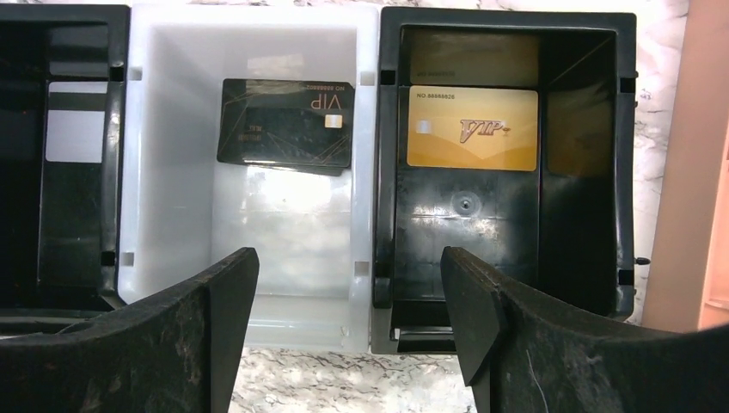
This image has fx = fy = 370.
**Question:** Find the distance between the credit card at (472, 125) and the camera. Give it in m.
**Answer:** The depth is 0.246 metres.

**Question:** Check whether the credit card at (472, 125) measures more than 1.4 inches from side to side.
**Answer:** yes

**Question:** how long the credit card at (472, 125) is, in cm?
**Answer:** It comes to about 8.5 centimetres.

